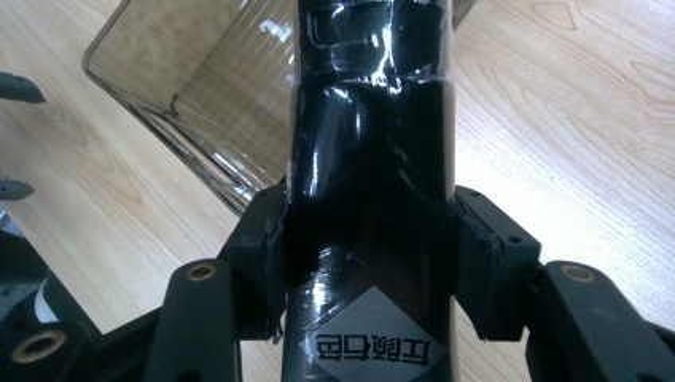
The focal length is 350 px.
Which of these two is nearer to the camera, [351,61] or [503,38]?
[351,61]

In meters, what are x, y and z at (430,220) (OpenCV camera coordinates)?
(0.020, 0.006, 0.075)

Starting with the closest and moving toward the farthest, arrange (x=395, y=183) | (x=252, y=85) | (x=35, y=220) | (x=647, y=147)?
1. (x=395, y=183)
2. (x=647, y=147)
3. (x=252, y=85)
4. (x=35, y=220)

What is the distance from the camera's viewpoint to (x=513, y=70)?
0.730 ft

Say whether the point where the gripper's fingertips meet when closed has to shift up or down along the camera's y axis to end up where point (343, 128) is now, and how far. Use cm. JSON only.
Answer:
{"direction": "up", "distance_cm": 2.0}

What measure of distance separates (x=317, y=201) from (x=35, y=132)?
367mm

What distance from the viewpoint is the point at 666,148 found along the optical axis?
0.650 ft

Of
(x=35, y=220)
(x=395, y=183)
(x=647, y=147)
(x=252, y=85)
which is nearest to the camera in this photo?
(x=395, y=183)

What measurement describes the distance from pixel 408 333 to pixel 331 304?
0.017m

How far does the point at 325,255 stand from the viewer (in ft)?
0.249

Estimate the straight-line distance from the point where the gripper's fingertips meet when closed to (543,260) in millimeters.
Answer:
152

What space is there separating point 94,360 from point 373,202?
5.6 centimetres

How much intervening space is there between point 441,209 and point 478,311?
0.023 m

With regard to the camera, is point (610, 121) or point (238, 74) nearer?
point (610, 121)

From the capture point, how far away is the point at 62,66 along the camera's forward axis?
316 millimetres

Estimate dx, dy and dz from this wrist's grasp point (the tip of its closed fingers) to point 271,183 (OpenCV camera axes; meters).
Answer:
(-0.057, -0.011, 0.142)

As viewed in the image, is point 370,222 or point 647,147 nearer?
point 370,222

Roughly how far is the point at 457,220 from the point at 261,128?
206 mm

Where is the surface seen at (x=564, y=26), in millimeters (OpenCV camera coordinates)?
(145, -104, 218)

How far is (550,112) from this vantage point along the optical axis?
21.5 centimetres

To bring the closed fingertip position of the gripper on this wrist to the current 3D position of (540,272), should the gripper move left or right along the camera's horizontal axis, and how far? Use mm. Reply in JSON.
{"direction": "right", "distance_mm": 31}

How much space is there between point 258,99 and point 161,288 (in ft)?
0.538

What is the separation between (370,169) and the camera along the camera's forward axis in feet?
0.242

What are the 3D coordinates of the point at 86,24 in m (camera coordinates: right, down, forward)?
(-0.229, -0.152, 0.315)

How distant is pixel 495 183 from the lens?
0.218 meters

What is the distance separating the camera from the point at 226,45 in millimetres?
276

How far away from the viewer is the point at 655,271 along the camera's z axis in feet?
0.634
